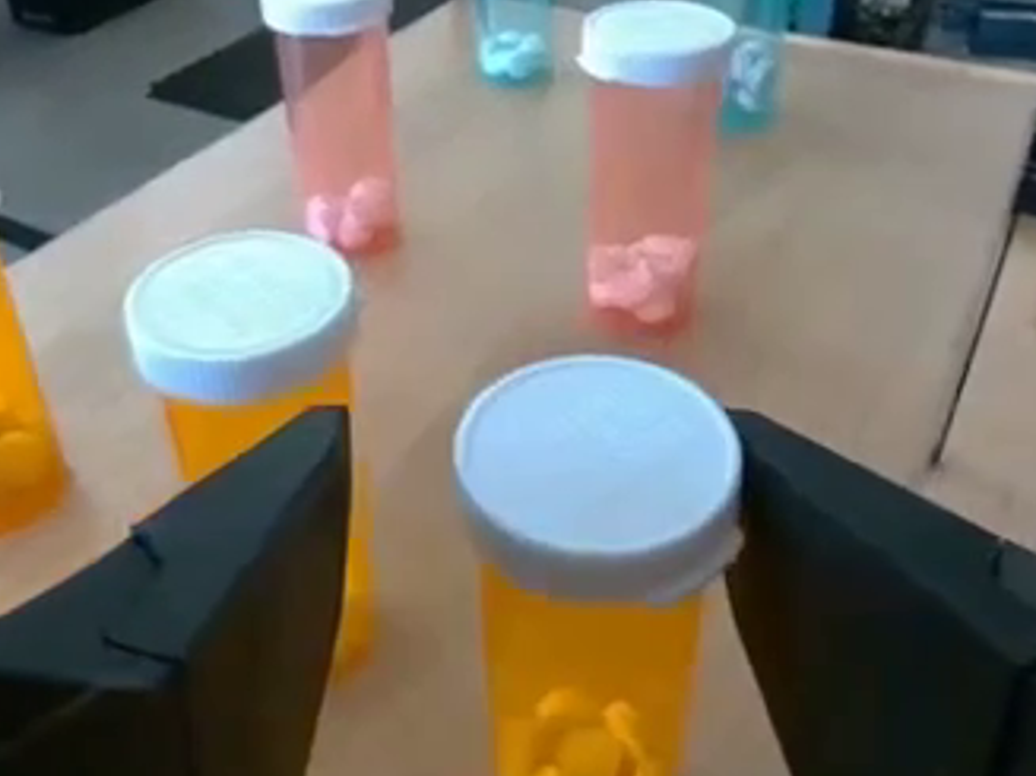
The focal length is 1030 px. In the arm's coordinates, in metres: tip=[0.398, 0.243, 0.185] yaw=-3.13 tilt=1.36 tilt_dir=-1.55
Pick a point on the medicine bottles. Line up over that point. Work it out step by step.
Medicine bottles: pixel (606, 606)
Where the gripper would land: (551, 460)
Offset right in the image ≈ 0.003 m
Offset up in the image ≈ -0.022 m
Image right, in the arm's axes = (cos(yaw), sin(yaw)) = (cos(-3.13), sin(-3.13)) = (-1.000, -0.012)
Image up, in the arm's axes = (-sin(yaw), cos(yaw)) = (0.012, -1.000)
Move = offset right * image right + offset up * image up = 0.003 * (-1.000, -0.012) + (-0.022) * (0.012, -1.000) = (-0.003, 0.022) m
Target = tip + move = (0.398, 0.243) + (-0.003, 0.022) = (0.395, 0.265) m
Distance to move = sqrt((-0.003)^2 + 0.022^2) = 0.022 m
Lined up already (within 0.02 m)? 0.022 >= 0.02, so no
